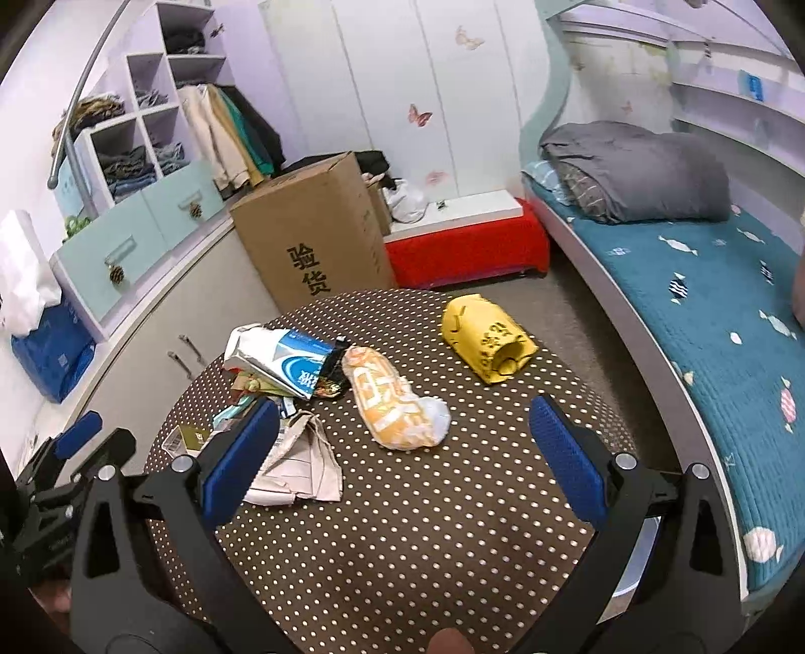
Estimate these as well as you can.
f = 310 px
Seen in the photo, is the yellow wrapper positioned left or right of the blue-white packet?
Right

For reaching the orange snack bag located at 393,400, does the tall cardboard box located at 317,237 go up or down in the picture?
Down

Is the yellow wrapper narrow enough to fit in a gripper that opens to 10 cm? True or false?
True

Which is it for the tall cardboard box located at 317,237 to reach the blue-white packet: farther from the camera, or closer to it?
Closer

What should the robot do to move the yellow wrapper located at 487,338 to where the orange snack bag located at 393,400 is? Give the distances along the camera's left/right, up/down and forward/back.
Left 8.6 cm, then down 5.3 cm, then back 1.3 cm

Where is the yellow wrapper relative to the tall cardboard box located at 317,237 in the image, left or right?
Right

To head to the blue-white packet, should the tall cardboard box located at 317,237 move down or up in the image?
Down

